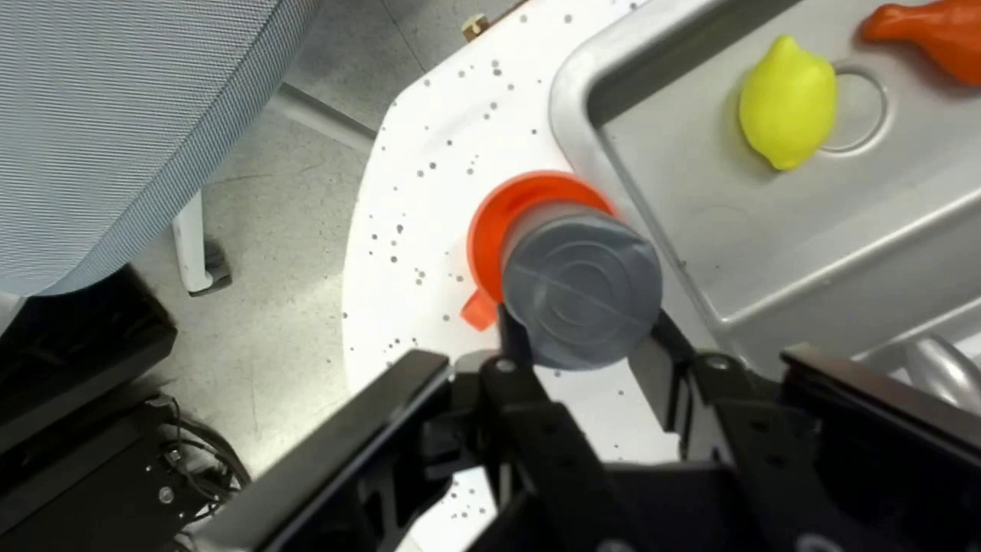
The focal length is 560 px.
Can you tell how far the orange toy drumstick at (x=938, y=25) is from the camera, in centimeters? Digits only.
24.9
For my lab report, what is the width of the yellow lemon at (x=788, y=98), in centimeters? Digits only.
4.4
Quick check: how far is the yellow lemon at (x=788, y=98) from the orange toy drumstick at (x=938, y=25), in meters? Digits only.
0.074
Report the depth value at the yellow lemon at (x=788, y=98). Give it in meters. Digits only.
0.249
